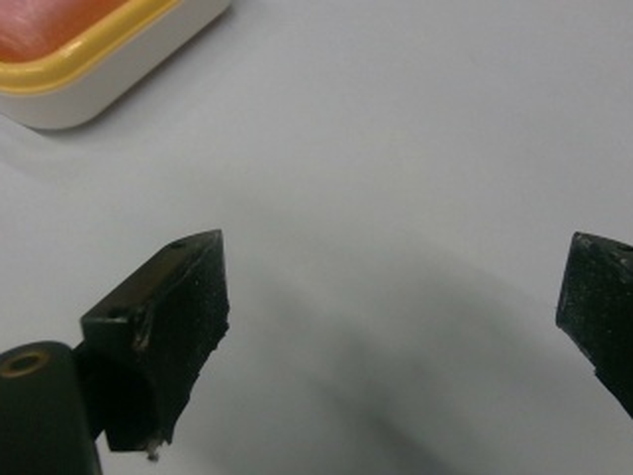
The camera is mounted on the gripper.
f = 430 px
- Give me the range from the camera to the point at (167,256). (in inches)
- ~3.3 inches
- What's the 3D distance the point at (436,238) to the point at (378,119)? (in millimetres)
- ~68 millimetres
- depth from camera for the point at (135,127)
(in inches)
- ~7.8 inches
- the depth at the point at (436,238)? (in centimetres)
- ~17.4 centimetres
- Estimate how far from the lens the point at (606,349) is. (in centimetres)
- ~7.6 centimetres
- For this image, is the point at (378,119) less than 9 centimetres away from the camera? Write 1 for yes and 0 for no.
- 0
